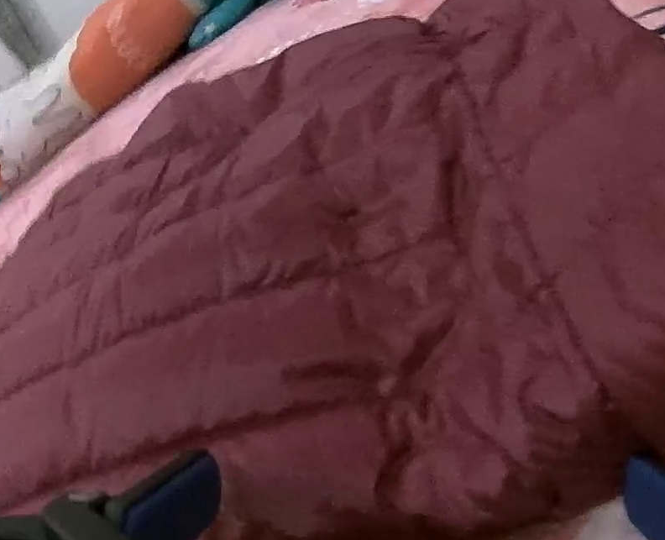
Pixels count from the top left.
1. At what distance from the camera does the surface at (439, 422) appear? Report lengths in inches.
~5.4in
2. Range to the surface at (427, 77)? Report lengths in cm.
~20.5cm
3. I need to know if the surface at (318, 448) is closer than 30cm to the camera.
yes
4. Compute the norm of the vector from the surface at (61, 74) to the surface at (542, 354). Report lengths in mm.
~975mm
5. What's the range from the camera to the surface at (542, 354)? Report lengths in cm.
~12.8cm
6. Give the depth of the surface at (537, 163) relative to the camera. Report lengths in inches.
~6.2in
